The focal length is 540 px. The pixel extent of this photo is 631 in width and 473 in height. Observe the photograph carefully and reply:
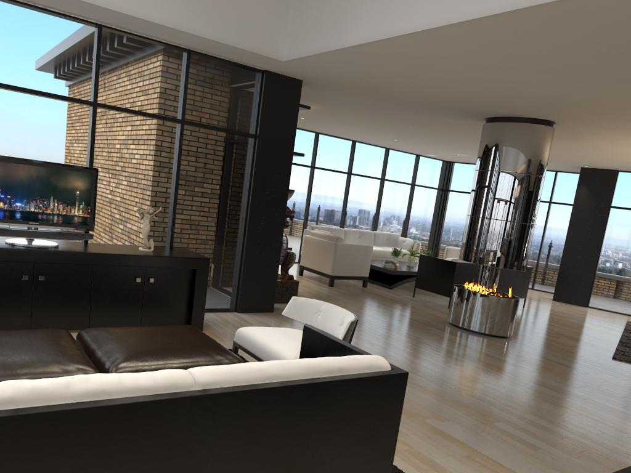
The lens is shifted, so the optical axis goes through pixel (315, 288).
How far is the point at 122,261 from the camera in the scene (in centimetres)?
481

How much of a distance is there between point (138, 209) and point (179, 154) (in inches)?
34.6

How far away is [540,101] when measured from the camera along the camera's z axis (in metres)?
5.60

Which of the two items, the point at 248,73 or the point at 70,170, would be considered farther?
the point at 248,73

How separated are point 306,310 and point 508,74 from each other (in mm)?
2727

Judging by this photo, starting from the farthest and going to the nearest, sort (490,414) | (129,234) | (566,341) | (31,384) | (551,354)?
1. (566,341)
2. (551,354)
3. (129,234)
4. (490,414)
5. (31,384)

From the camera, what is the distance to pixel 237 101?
592 centimetres

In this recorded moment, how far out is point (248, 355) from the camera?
4.85 metres

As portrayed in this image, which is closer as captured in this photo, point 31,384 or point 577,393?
point 31,384

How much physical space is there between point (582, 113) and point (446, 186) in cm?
769

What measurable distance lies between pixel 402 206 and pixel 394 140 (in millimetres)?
2606

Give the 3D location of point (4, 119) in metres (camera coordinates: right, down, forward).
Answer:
(-2.72, -1.47, 4.75)

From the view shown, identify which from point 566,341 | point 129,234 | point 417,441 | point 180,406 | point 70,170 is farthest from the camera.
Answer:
point 566,341

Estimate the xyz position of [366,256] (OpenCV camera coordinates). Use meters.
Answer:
(0.89, -0.56, 9.44)

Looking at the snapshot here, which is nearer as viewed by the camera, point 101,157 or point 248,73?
point 101,157

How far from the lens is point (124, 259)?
4.81 meters

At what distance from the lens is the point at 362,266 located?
943 cm

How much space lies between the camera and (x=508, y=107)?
6126mm

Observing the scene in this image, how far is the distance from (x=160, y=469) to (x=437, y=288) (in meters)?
7.40

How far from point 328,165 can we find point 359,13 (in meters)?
7.12

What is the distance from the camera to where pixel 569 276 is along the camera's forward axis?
1107cm

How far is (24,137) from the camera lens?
15.9ft

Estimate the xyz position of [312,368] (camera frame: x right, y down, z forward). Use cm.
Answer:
(-1, 33, 224)
